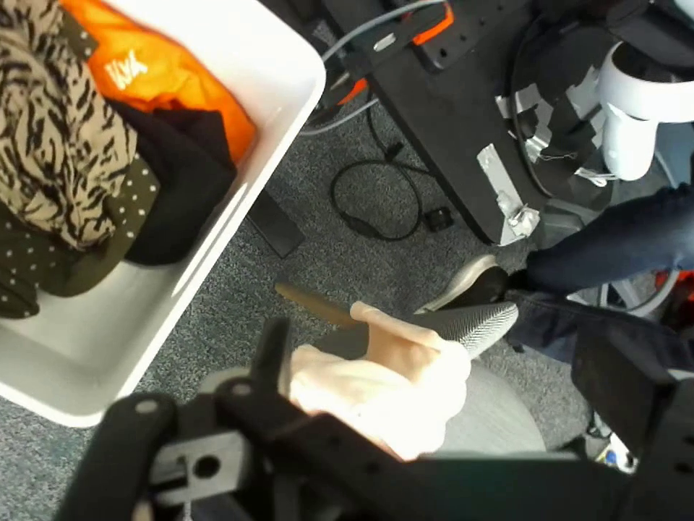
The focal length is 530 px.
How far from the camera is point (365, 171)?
1.311m

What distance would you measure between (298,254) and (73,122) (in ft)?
2.814

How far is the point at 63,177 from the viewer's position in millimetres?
374

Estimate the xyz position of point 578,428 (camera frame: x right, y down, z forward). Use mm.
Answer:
(663, 480, 1534)

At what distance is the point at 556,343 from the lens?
972mm

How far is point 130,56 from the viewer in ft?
1.404

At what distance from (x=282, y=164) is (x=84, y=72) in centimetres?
83.6

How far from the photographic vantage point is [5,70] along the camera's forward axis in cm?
35.6

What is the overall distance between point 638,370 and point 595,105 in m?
0.445

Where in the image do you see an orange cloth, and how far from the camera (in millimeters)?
[181, 69], 439 millimeters

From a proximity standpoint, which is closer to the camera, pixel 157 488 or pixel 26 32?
pixel 157 488

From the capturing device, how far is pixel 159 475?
9.4 cm

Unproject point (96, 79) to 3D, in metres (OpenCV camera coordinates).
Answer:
(-0.199, -0.144, 0.419)

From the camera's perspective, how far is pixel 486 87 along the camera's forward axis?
1.501ft

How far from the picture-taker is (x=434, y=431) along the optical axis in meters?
0.404

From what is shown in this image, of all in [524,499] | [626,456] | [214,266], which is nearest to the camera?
[524,499]

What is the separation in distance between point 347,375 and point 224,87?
0.912 ft

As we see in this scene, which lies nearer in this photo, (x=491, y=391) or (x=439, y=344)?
(x=439, y=344)
